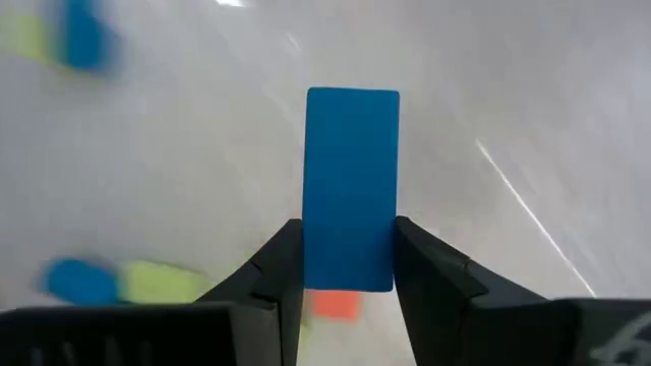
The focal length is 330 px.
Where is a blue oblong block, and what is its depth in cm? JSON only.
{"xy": [351, 153], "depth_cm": 10.5}
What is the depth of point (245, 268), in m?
0.073
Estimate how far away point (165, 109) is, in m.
0.251
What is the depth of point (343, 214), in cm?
10.5
